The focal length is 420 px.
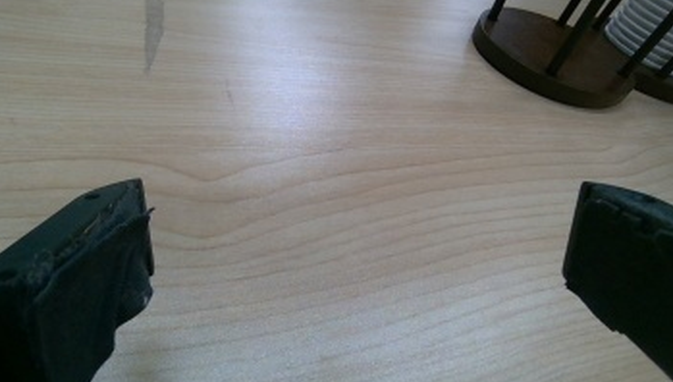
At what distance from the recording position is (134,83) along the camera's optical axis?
0.579 feet

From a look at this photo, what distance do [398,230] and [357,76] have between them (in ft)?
0.333

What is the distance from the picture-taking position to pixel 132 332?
110 millimetres

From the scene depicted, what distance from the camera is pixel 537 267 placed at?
0.537ft

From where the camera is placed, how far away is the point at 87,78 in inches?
6.75

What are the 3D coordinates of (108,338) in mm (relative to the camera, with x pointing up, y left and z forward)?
(-26, 40, 72)

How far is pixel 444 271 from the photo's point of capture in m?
0.151

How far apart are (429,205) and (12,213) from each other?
0.478 feet

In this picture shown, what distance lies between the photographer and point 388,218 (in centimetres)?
16.1

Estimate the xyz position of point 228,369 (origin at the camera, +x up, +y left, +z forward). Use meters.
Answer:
(-0.048, 0.029, 0.110)

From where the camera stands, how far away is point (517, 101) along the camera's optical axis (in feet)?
0.816

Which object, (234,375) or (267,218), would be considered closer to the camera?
(234,375)

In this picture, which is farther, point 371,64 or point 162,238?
point 371,64

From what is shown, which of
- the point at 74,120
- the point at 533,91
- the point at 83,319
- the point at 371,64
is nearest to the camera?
the point at 83,319

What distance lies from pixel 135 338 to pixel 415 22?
0.262 m

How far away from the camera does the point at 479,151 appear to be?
205 millimetres

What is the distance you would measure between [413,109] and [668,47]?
0.207 metres

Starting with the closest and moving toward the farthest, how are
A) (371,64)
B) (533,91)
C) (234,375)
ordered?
1. (234,375)
2. (371,64)
3. (533,91)

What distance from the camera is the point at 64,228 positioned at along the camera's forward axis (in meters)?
0.063

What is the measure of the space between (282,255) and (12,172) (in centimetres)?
9.4

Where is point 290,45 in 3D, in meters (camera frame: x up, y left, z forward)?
(0.080, 0.026, 0.229)

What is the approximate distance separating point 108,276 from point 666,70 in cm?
35.7

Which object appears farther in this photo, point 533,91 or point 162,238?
point 533,91
